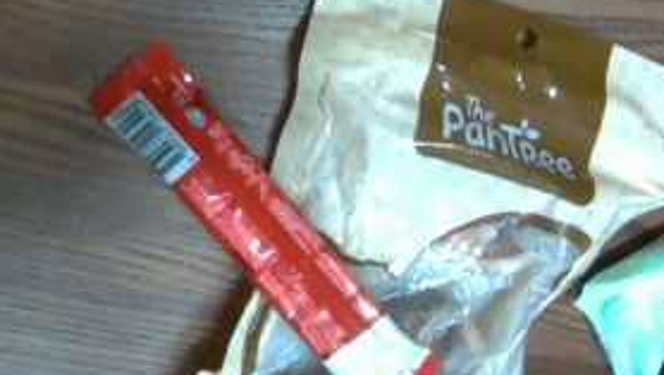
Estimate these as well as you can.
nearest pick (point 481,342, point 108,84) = Point 108,84.
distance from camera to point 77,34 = 9.9 in.
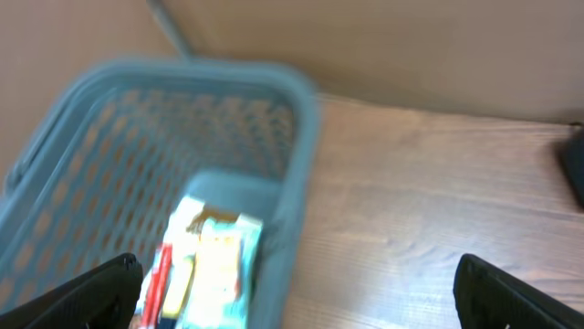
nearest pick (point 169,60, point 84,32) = Point 169,60.
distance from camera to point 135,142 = 16.2 in.
